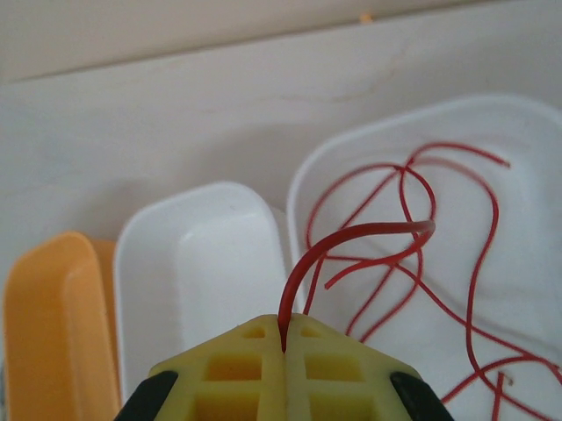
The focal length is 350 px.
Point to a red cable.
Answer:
(369, 230)

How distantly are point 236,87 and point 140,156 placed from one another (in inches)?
5.55

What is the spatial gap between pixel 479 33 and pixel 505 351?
0.222 m

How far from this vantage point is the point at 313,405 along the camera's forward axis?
57 millimetres

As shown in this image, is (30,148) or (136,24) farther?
(30,148)

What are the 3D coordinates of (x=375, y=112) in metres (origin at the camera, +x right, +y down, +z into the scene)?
(0.077, -0.079, 0.277)

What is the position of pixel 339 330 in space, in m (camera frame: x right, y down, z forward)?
(0.045, 0.090, 0.258)

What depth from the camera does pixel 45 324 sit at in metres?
0.392

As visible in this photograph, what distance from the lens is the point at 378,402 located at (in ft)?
0.186

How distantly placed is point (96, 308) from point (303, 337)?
389 mm

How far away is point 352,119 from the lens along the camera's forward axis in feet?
0.937

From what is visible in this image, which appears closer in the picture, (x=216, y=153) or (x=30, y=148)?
(x=216, y=153)

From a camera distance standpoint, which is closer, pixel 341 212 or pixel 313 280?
pixel 313 280

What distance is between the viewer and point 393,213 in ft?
0.840

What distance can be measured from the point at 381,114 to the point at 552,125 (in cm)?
12.1

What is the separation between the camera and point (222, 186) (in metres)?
0.257

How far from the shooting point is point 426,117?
0.663 ft

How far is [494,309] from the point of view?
0.223 meters
